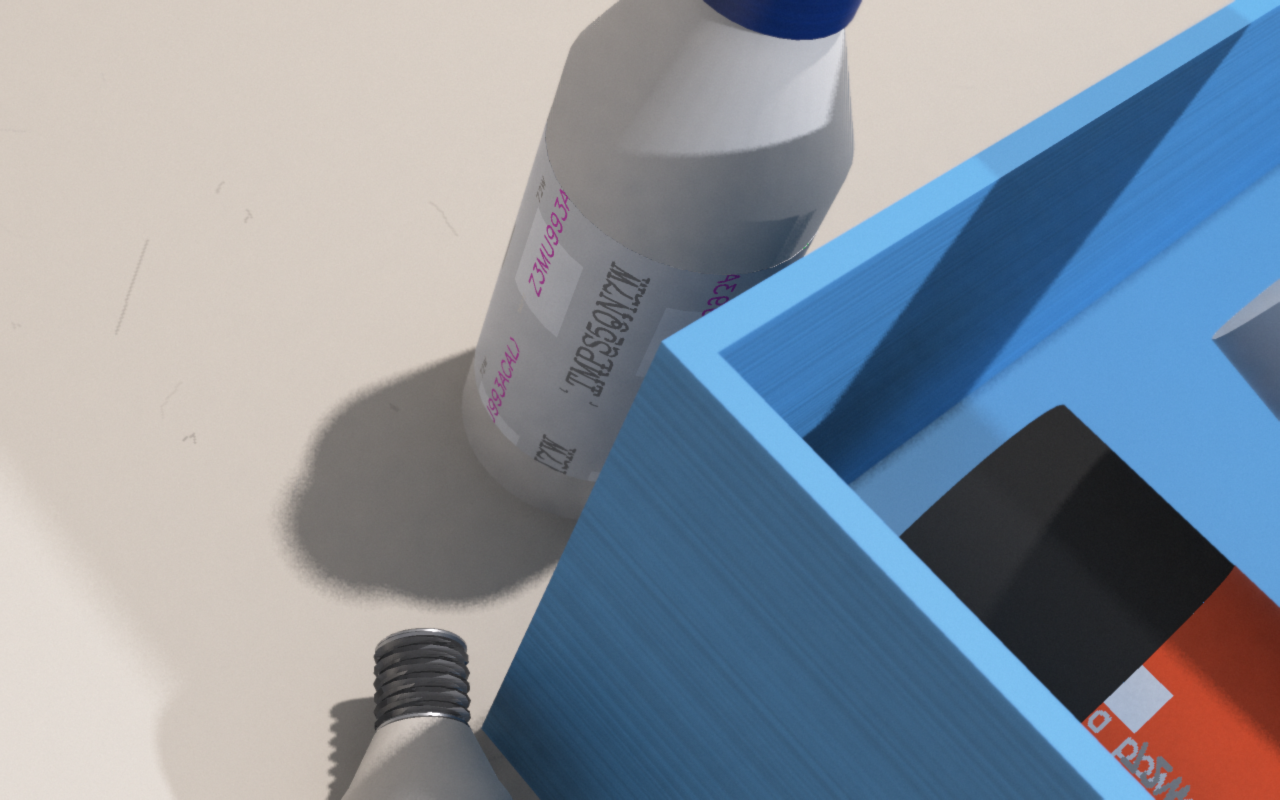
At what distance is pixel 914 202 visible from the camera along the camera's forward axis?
219 millimetres

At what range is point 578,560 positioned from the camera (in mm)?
230

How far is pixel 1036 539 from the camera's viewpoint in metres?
0.245

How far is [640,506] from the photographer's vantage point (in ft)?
0.692

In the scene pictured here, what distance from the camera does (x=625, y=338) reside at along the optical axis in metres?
0.269

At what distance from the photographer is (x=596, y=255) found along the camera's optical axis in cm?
25.7

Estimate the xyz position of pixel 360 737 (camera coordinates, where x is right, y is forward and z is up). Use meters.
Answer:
(-0.051, 0.276, -0.061)

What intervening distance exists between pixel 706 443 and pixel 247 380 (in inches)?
5.92

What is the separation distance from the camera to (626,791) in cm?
25.3

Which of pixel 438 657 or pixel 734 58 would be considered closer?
pixel 734 58

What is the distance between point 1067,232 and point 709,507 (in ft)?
0.434

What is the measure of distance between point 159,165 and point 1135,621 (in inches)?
9.00

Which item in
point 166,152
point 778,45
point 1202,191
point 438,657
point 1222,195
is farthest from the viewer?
point 1222,195

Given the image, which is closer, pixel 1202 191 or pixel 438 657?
pixel 438 657

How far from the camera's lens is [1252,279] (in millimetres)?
418

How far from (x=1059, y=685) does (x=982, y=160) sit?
0.082 metres

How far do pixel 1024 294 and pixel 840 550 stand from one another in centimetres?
14.8

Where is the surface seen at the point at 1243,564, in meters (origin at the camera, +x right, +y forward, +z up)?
(0.141, 0.356, -0.038)

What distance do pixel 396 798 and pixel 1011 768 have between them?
0.342 ft

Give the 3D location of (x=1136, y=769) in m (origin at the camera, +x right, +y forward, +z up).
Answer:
(0.076, 0.233, -0.057)

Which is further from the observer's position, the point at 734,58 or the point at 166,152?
the point at 166,152

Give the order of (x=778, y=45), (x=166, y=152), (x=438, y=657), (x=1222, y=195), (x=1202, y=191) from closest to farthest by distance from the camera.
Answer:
(x=778, y=45), (x=438, y=657), (x=166, y=152), (x=1202, y=191), (x=1222, y=195)

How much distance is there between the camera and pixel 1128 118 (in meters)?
0.260
